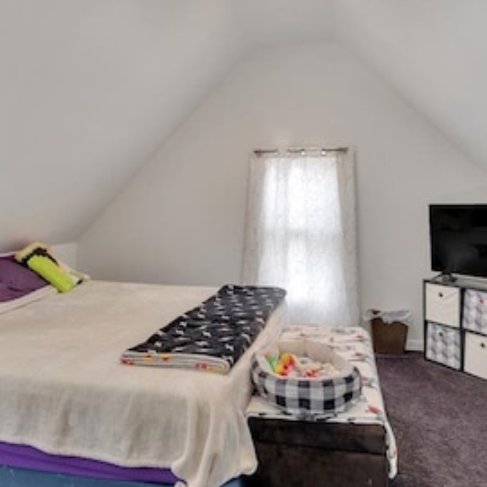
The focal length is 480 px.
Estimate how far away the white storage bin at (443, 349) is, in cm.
365.4
